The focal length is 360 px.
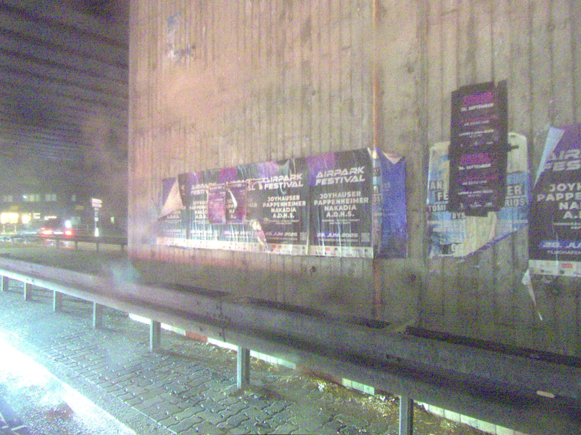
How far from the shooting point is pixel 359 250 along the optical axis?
9.24 ft

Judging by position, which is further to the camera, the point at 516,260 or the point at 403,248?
the point at 403,248

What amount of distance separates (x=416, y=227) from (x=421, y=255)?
197 millimetres

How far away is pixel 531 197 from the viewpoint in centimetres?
218

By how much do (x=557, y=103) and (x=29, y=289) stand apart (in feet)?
28.5

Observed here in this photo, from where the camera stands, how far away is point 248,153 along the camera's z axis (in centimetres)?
360

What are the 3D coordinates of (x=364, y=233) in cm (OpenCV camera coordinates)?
(56, 12, 280)

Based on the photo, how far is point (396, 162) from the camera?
2.76 m

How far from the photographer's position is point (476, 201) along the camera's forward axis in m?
2.35

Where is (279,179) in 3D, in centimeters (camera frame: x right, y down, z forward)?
(-10, -34, 333)

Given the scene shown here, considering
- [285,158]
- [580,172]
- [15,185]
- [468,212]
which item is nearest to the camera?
[580,172]

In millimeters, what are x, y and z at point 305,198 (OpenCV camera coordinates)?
(128, -164, 3169)

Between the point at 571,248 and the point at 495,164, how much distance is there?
60 cm

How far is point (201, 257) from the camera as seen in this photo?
13.0ft

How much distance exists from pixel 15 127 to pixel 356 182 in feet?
50.1

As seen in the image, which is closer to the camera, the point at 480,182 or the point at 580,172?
the point at 580,172

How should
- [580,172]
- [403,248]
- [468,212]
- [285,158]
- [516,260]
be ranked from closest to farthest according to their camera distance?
[580,172] < [516,260] < [468,212] < [403,248] < [285,158]

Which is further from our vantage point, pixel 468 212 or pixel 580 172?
pixel 468 212

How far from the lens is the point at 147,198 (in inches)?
183

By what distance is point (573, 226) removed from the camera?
206 cm

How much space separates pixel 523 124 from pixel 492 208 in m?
0.51

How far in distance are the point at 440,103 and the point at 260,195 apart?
67.4 inches

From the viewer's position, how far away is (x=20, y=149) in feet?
55.3
